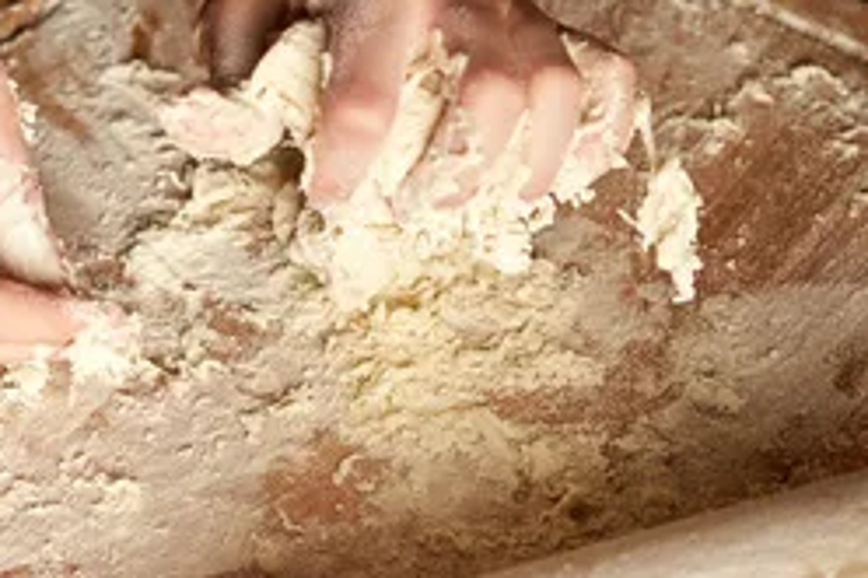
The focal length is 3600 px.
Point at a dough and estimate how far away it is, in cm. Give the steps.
Pixel: (407, 169)
Opposite edges: (169, 134), (694, 204)
Span in pixels = sqrt((694 - 169)**2 + (204 - 134)**2) = 530 px
Real span ~ 16.8 cm
Depth = focal length * real span / span in pixels = 3600 * 16.8 / 530 = 114.1 cm
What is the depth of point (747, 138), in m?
1.21
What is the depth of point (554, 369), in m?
1.14
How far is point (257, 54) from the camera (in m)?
1.17
